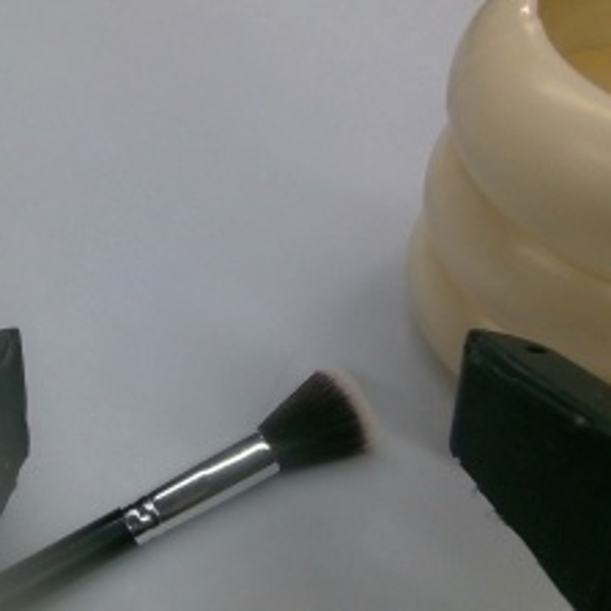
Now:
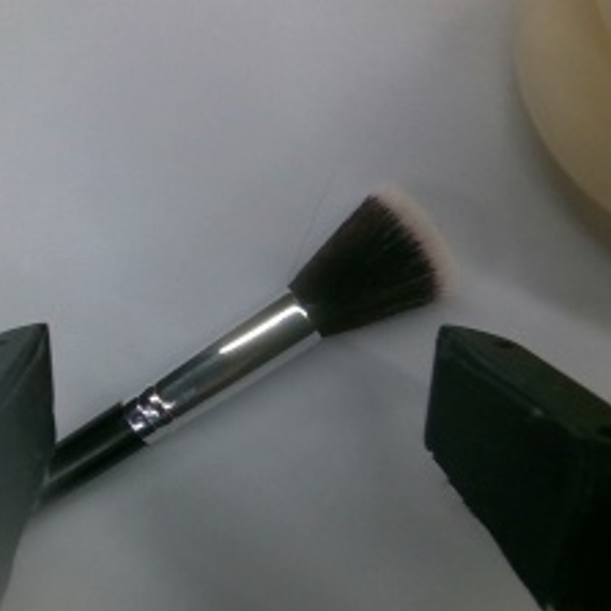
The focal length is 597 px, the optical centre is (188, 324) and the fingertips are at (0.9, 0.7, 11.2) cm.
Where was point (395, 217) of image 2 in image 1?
[337, 386]
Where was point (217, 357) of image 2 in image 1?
[201, 475]
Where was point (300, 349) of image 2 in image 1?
[264, 475]
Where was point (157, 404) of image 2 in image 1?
[150, 510]
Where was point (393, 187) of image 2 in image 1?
[334, 368]
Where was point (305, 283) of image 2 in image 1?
[272, 424]
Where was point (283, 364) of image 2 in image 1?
[250, 487]
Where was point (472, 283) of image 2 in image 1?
[391, 441]
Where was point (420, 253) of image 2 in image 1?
[355, 413]
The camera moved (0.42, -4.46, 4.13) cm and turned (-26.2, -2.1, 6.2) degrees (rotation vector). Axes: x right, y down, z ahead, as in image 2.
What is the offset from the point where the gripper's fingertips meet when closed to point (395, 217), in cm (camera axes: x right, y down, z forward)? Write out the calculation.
Match in image 1: (337, 386)
Lens distortion: small
Corrected for the turn = (337, 386) rotated by (26.2, 2.1, -6.2) degrees = (362, 83)
Shift in y = 83 - 217 = -134 px
Pixels from centre = 83 - 324 = -241 px
Depth = (focal length * move down - pixels from centre * move ahead) / shift = (597 * (-4.46) - (-241) * 4.13) / (-134) = (-2662.62 - (-995.33)) / (-134) = -1667.29 / (-134) = 12.4 cm
Right of the camera = (x - centre x) * depth / focal length = (395 - 188) * 12.4 / 597 = 4.3 cm
Down from the camera = (y - centre y) * depth / focal length = (217 - 324) * 12.4 / 597 = -2.2 cm
Offset = (right, down, depth) - fingertips = (4.3, -2.2, 12.4) - (0.9, 0.7, 11.2) = (3.4, -2.9, 1.2) cm
Between the fingers? no
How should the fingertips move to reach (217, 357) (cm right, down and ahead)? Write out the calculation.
Match in image 1: (201, 475)
Lens distortion: small
Corrected for the turn = (201, 475) rotated by (26.2, 2.1, -6.2) degrees = (224, 194)
Shift in y = 194 - 357 = -163 px
Pixels from centre = 194 - 324 = -130 px
Depth = (focal length * move down - pixels from centre * move ahead) / shift = (597 * (-4.46) - (-130) * 4.13) / (-163) = (-2662.62 - (-536.9)) / (-163) = -2125.72 / (-163) = 13.0 cm
Right of the camera = (x - centre x) * depth / focal length = (217 - 188) * 13.0 / 597 = 0.6 cm
Down from the camera = (y - centre y) * depth / focal length = (357 - 324) * 13.0 / 597 = 0.7 cm
Offset = (right, down, depth) - fingertips = (0.6, 0.7, 13.0) - (0.9, 0.7, 11.2) = (-0.3, 0.0, 1.8) cm
Between the fingers? no
